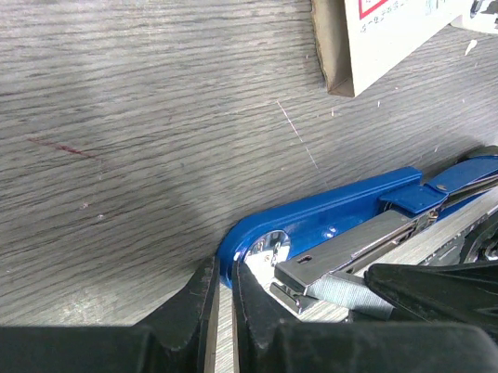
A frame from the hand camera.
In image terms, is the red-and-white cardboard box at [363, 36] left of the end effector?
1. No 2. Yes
1

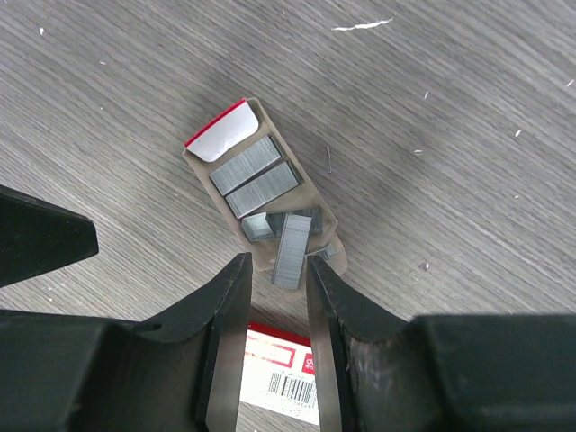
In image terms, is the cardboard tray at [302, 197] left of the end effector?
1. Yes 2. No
2

